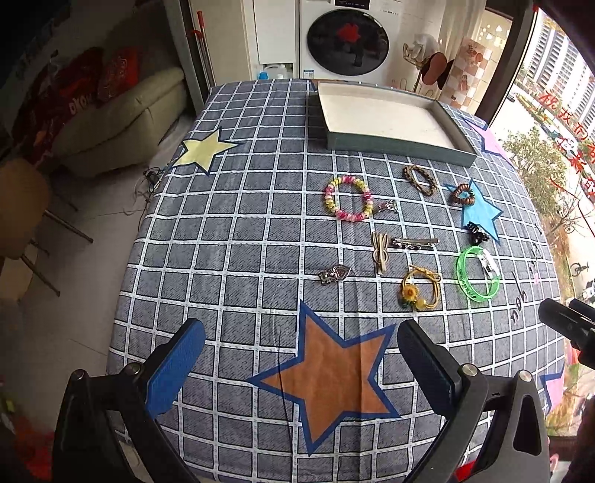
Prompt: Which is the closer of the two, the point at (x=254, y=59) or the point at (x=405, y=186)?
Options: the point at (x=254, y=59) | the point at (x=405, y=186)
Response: the point at (x=405, y=186)

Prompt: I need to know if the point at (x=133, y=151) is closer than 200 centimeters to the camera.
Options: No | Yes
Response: Yes

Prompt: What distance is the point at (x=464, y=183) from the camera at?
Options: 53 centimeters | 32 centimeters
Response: 32 centimeters

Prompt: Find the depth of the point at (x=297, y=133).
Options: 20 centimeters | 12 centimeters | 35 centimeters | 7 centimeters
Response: 35 centimeters

